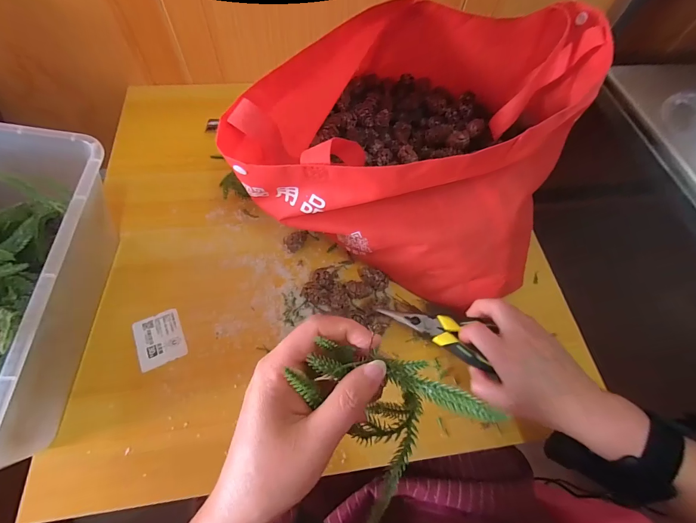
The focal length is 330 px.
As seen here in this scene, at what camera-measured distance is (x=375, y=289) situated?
1.325 feet

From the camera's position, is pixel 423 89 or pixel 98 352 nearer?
pixel 98 352

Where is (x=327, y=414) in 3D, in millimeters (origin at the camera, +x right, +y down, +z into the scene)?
(-11, 80, 175)

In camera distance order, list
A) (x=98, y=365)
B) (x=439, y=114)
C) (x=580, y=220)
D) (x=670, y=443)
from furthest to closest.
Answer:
(x=580, y=220) → (x=439, y=114) → (x=98, y=365) → (x=670, y=443)

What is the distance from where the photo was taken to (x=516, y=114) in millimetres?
380

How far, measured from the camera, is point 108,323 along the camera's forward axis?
370 millimetres

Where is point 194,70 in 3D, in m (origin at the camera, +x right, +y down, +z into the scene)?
(-0.260, -0.322, 0.551)

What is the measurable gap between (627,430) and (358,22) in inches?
15.58

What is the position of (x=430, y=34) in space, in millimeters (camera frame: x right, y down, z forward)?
(85, -233, 339)

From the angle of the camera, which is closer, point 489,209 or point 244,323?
point 489,209

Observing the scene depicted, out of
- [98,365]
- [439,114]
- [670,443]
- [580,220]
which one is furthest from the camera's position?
[580,220]

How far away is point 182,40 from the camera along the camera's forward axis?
0.508m

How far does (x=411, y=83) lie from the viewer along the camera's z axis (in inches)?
18.32

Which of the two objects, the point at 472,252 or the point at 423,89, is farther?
the point at 423,89

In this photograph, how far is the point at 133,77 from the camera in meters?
0.549

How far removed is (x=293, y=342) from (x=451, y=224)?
22.1 cm

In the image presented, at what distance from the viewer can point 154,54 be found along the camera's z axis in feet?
1.707

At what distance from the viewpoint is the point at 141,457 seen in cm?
31.6

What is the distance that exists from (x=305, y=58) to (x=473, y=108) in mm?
275

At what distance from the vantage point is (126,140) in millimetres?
499

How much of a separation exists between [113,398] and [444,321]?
0.355m

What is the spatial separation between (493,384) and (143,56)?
2.212 ft

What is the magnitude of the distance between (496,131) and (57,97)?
71.6 cm
